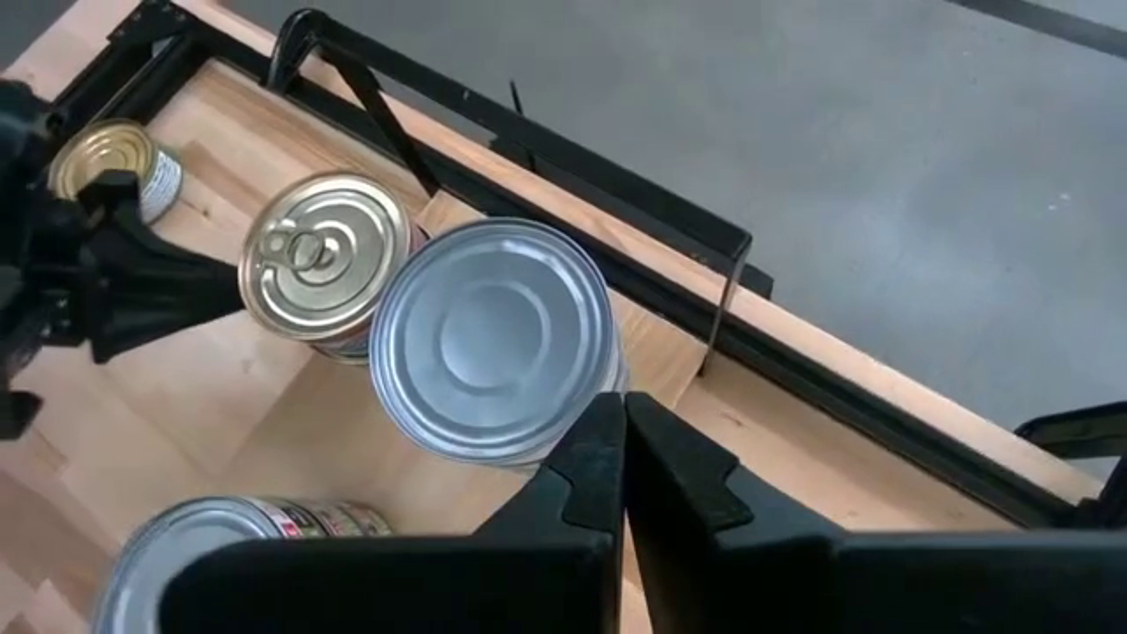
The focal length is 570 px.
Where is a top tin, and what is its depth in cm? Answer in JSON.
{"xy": [326, 247], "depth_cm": 26.5}
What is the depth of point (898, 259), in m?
1.214
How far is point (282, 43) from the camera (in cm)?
44.5
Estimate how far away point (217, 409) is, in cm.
39.4
